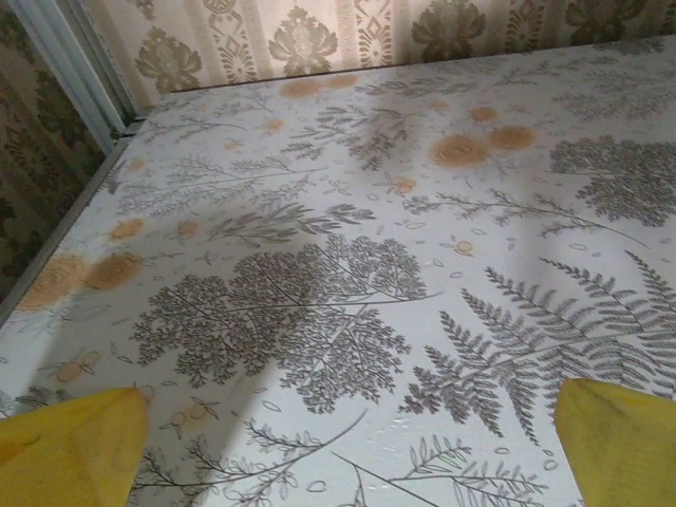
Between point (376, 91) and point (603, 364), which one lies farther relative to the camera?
point (376, 91)

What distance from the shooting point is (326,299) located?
21.7 centimetres

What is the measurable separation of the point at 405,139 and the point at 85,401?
27.4 centimetres

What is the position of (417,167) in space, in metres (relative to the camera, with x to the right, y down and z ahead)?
(0.053, -0.060, 0.285)

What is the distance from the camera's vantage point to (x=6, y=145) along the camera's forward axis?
13.24 inches

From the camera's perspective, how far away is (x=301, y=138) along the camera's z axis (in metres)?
0.331

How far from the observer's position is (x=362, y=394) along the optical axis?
17.8 centimetres

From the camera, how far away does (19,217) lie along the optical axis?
13.45 inches

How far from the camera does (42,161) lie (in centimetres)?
37.0

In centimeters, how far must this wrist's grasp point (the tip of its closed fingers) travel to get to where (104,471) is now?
5.1

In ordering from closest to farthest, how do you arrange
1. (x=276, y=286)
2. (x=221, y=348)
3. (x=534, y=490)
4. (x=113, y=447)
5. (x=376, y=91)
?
(x=113, y=447) → (x=534, y=490) → (x=221, y=348) → (x=276, y=286) → (x=376, y=91)

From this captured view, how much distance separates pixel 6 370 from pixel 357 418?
0.606ft

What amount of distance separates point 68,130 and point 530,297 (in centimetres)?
44.0

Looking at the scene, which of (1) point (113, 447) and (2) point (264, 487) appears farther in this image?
(2) point (264, 487)

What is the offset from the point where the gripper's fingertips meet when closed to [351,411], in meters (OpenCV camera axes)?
(0.002, 0.032, 0.080)

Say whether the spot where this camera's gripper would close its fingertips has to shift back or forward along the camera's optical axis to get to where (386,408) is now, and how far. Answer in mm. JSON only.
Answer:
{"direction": "forward", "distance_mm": 79}

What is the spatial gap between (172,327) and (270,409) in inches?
2.95

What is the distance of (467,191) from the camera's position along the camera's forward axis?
26.1 centimetres

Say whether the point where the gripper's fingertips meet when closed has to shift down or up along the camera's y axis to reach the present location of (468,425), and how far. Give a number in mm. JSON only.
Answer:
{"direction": "down", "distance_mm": 34}

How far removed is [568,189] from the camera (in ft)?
0.821

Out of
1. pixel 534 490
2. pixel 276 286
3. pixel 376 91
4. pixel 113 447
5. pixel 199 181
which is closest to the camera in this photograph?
pixel 113 447

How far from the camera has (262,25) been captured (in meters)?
0.396

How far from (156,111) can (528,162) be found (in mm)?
343

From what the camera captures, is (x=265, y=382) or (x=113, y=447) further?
(x=265, y=382)

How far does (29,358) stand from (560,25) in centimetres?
49.3

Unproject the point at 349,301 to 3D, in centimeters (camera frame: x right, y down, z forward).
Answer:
(0.4, 2.5, 21.4)

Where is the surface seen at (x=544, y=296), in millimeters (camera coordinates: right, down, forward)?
(99, 21, 201)
